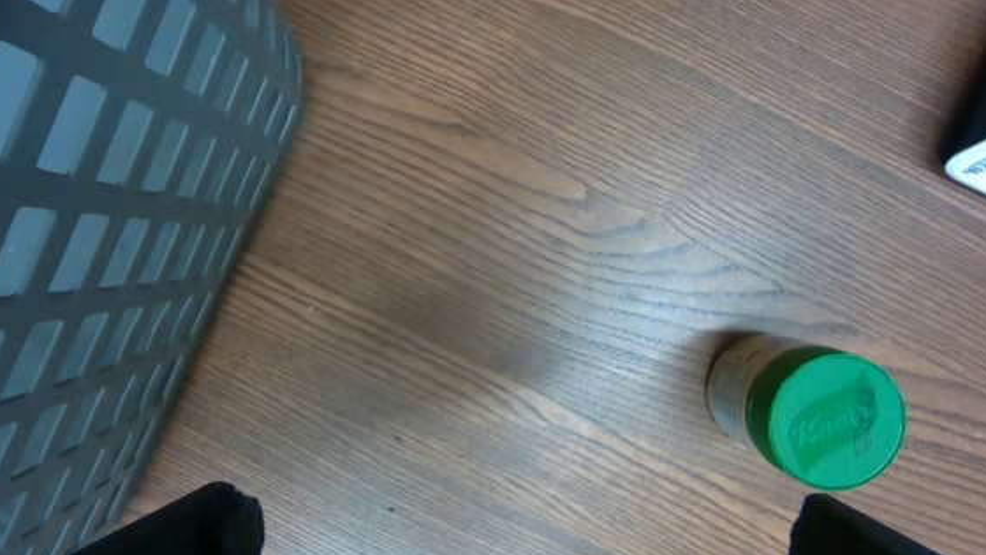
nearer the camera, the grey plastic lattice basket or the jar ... the grey plastic lattice basket
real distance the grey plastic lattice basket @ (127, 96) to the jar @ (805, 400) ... 28.4 centimetres
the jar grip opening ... 6.1 centimetres
